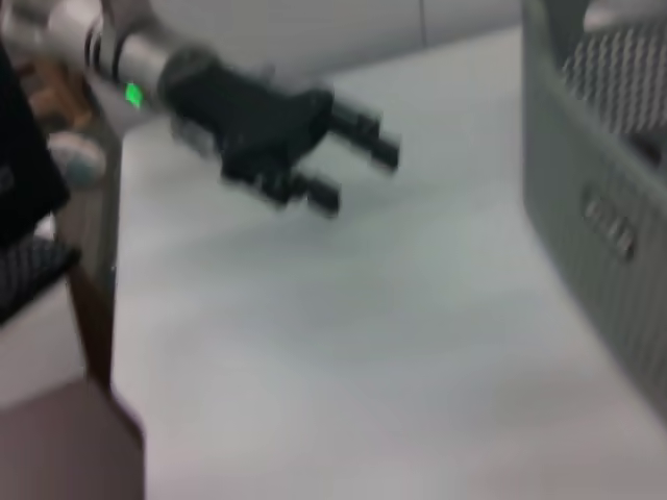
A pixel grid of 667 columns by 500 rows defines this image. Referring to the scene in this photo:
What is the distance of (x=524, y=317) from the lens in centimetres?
45.0

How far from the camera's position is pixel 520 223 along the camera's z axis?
52.6cm

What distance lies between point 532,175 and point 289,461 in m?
0.26

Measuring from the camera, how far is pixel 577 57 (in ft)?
1.60

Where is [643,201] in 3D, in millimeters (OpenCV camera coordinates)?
(141, -24, 296)

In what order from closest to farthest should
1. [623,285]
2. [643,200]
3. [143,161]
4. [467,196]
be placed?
[643,200] → [623,285] → [467,196] → [143,161]

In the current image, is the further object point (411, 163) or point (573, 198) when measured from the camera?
point (411, 163)

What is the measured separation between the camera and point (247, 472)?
394mm

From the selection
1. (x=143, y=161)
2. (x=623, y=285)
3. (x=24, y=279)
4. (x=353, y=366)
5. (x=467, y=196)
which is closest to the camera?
(x=623, y=285)

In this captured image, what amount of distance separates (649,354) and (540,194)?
0.448ft

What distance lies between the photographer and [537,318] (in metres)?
0.45

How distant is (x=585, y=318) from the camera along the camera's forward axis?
43.2 centimetres

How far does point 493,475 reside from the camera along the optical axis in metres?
0.37

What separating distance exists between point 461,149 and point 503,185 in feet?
0.24

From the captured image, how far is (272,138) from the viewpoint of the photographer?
0.41 m

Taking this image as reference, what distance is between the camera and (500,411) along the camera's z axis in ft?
1.30

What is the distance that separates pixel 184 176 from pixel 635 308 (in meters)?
0.47

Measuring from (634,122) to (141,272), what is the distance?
1.454ft

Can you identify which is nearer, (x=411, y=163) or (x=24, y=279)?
(x=411, y=163)

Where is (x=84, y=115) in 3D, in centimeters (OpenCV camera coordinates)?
(-87.1, -47.0, 217.3)

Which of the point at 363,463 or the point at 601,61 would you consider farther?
the point at 601,61

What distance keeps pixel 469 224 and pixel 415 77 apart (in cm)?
28.1

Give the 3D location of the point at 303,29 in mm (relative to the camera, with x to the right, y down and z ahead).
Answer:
(-44, -267, 759)
